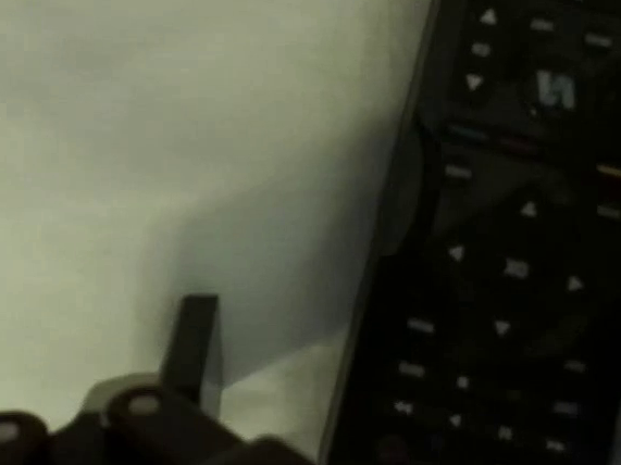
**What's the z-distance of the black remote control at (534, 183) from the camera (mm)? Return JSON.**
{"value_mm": 156}

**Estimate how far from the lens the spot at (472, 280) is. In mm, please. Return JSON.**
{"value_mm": 154}

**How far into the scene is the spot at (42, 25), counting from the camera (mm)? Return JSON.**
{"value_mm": 153}

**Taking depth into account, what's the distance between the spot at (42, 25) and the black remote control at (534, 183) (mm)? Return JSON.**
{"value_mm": 100}

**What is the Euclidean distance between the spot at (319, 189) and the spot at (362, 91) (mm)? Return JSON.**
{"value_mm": 21}

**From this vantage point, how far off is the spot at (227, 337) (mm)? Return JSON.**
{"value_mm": 159}

